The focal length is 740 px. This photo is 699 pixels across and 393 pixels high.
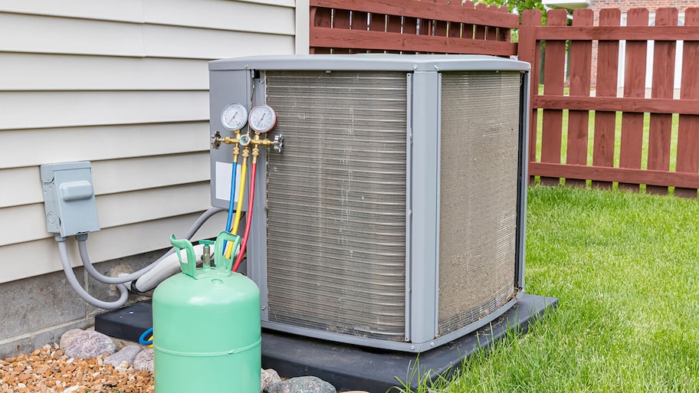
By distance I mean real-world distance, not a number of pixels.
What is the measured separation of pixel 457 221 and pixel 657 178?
409 cm

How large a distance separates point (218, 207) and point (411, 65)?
36.3 inches

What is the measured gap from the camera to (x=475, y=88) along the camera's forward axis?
2475 millimetres

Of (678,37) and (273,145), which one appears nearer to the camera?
(273,145)

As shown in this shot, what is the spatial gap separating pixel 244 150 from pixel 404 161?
0.54m

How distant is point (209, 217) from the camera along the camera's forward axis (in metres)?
3.18

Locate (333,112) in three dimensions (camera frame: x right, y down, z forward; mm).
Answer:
(-52, -267, 2350)

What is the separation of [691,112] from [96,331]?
4.89 metres

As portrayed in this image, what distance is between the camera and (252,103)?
2.51m

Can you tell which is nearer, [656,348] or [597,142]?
[656,348]

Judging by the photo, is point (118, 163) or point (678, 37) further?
point (678, 37)

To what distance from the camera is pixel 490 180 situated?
2.62 meters

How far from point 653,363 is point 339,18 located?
8.26 feet

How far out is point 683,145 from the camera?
19.5 ft

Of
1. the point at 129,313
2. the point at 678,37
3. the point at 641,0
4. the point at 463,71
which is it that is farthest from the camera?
the point at 641,0

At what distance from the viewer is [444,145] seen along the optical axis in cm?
237

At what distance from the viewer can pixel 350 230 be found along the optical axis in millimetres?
2375

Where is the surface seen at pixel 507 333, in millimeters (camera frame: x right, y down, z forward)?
(554, 480, 2598)

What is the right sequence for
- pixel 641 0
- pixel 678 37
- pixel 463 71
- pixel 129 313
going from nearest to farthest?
pixel 463 71 < pixel 129 313 < pixel 678 37 < pixel 641 0

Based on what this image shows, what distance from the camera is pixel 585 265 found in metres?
3.78

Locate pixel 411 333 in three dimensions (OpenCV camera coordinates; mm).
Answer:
(198, 434, 2346)

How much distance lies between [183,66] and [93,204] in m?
0.71

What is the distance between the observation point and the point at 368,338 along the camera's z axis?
2.40m
